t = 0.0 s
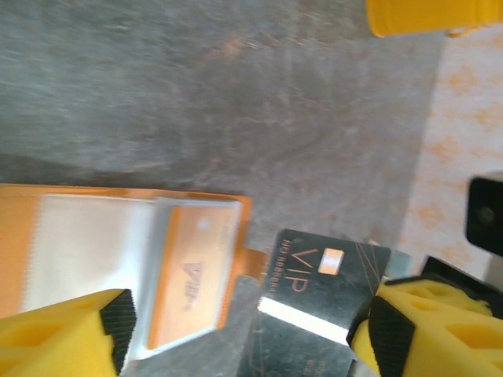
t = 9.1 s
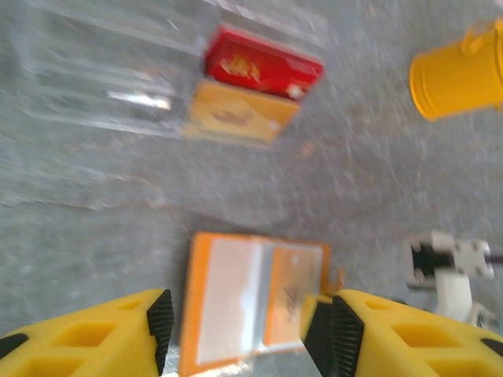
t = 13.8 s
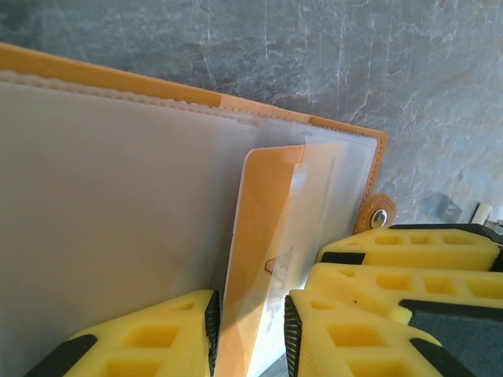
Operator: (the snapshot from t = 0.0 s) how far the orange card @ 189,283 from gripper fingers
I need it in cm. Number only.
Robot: 10.7
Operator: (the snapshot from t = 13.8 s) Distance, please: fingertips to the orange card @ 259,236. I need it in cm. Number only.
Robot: 2.1
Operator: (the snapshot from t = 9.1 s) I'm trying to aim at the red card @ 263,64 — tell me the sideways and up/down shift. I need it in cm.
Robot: 0.8 to the right, 5.6 up
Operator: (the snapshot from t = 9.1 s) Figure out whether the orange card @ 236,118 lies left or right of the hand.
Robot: left
